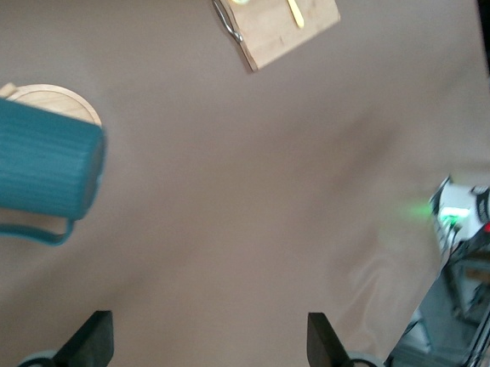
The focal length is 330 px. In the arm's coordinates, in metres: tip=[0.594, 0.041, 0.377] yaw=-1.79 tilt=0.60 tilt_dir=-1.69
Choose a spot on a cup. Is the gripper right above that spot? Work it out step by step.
Cup: pixel (25, 165)
Spot straight below the gripper: (78, 232)
Gap right in the picture ~ -0.074 m
Gap up in the picture ~ 0.082 m
Picture right, in the arm's axes = (cos(yaw), sin(yaw)) = (cos(-1.79), sin(-1.79)) = (-0.217, -0.976)
Picture up, in the arm's axes = (-sin(yaw), cos(yaw)) = (0.976, -0.217)
Move = gap right * picture right + gap up * picture up = -0.074 * (-0.217, -0.976) + 0.082 * (0.976, -0.217) = (0.096, 0.054) m
Target = tip + move = (0.594, 0.041) + (0.096, 0.054) = (0.690, 0.095) m
Length of the move = sqrt(0.096**2 + 0.054**2) = 0.110 m
Lined up (within 0.02 m)? 0.110 >= 0.02, so no
